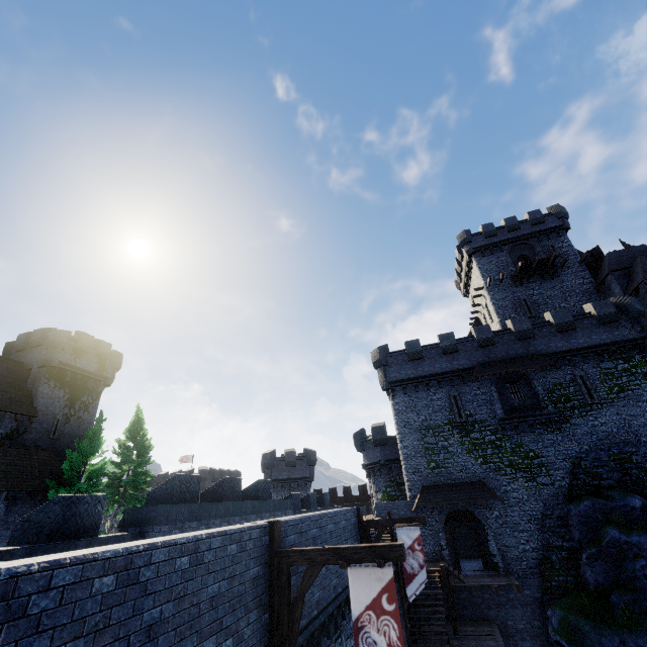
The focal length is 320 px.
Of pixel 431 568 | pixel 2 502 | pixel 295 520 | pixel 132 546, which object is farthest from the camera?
pixel 2 502

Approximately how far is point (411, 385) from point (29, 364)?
1421 inches

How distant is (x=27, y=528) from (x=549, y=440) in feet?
94.7

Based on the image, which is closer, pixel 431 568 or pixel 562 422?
pixel 431 568

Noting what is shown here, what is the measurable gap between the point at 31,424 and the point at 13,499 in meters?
6.87

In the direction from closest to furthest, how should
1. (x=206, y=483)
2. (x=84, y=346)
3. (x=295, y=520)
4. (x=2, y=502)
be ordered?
1. (x=295, y=520)
2. (x=2, y=502)
3. (x=84, y=346)
4. (x=206, y=483)

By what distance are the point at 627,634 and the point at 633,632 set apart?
0.29 m

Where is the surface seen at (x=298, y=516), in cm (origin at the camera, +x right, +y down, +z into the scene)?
(-82, 639, 1073)

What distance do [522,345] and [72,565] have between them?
30179mm

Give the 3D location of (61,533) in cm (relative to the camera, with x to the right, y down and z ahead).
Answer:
(-620, 495, 764)

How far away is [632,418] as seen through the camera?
22.8 meters

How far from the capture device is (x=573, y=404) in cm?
2428

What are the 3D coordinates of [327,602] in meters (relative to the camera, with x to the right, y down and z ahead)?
(0.12, 9.19, 10.67)

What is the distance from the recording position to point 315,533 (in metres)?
11.2

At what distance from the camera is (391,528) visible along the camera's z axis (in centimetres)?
1764

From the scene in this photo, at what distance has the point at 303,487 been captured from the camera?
40.5m

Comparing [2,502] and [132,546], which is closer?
[132,546]

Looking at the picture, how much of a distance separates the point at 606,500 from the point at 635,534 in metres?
2.15

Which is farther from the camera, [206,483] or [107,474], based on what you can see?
[206,483]

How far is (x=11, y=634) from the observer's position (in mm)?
3314

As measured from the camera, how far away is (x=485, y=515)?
23.1 metres

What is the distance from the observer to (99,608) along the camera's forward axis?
4148mm

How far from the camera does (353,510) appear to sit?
1614cm
